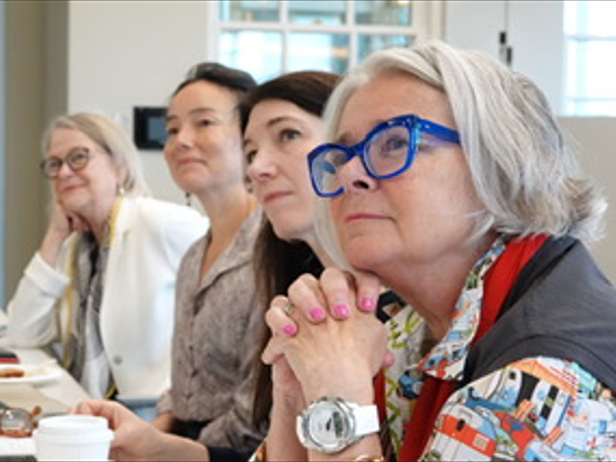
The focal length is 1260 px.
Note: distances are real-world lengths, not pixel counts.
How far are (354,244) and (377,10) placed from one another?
4.07 metres

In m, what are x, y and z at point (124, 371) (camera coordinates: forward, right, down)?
(3.52, -0.52, 0.40)

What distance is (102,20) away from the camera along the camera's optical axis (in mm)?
5009

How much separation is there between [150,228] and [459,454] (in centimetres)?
251

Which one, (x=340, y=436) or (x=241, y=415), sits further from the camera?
(x=241, y=415)

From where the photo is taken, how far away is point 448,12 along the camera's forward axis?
17.5 ft

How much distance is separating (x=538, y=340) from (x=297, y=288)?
0.38 metres

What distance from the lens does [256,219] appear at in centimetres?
277

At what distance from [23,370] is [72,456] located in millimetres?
1491

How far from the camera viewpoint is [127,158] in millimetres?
3898

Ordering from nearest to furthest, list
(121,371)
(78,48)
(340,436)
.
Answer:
(340,436) < (121,371) < (78,48)

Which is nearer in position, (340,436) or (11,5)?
(340,436)

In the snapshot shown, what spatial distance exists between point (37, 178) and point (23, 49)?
0.62m

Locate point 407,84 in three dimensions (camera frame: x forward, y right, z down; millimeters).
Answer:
(1425, 113, -166)

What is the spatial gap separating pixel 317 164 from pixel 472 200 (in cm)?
25

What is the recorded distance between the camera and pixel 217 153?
2983 mm

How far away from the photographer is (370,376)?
142 cm

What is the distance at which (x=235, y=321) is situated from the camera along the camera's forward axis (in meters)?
2.64

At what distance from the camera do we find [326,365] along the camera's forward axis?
1425 mm

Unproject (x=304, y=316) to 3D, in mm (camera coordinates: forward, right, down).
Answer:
(1499, -4, 102)

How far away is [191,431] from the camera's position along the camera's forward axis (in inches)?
106

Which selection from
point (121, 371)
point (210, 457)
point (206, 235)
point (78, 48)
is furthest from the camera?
point (78, 48)

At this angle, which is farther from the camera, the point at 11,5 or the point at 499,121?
the point at 11,5
